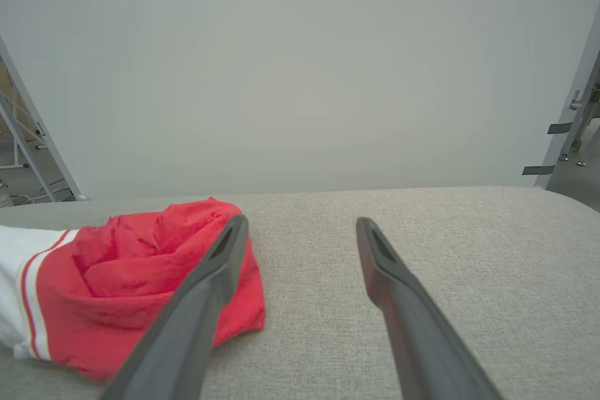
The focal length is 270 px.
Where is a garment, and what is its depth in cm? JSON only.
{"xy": [62, 293], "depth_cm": 16.7}
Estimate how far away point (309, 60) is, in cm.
52.3
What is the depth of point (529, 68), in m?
0.487
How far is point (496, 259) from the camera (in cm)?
26.1
